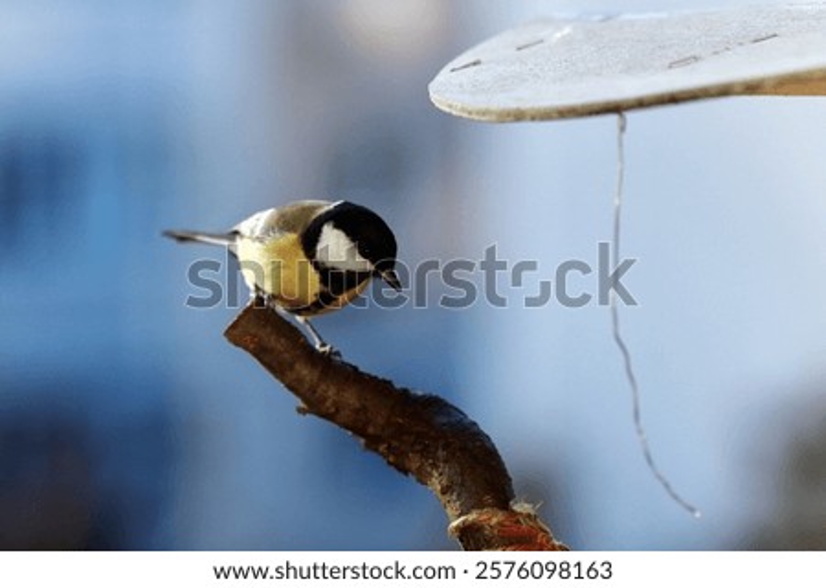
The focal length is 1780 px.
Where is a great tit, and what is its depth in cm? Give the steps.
Location: (309, 256)
Edges: (164, 234), (395, 260)
Size in pixels = √((395 − 164)² + (260 − 234)²) = 232 px
True size ≈ 12.6 cm
Distance from the camera = focal length × true size ÷ size in pixels = 1780 × 12.6 ÷ 232 = 96.7 cm
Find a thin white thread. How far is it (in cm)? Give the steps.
Location: (617, 326)
Edges: (617, 116), (676, 502)
Size in pixels = √((676 − 617)² + (502 − 116)²) = 390 px
True size ≈ 17.1 cm
Distance from the camera = focal length × true size ÷ size in pixels = 1780 × 17.1 ÷ 390 = 78.0 cm
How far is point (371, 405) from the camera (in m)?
0.860
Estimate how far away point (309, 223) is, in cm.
96.6
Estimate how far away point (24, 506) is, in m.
1.301
